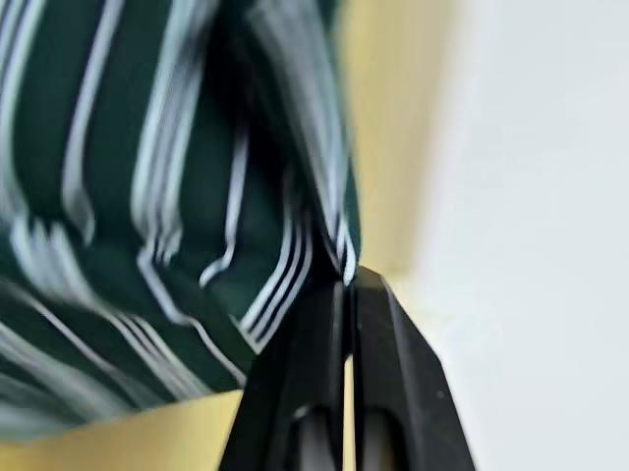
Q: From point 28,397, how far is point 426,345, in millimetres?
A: 190 mm
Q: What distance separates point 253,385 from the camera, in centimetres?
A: 5.9 cm
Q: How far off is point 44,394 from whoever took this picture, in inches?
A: 5.6 in
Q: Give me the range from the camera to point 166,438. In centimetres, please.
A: 15.1 cm
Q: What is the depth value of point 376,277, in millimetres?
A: 78 mm
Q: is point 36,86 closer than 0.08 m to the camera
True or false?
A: false
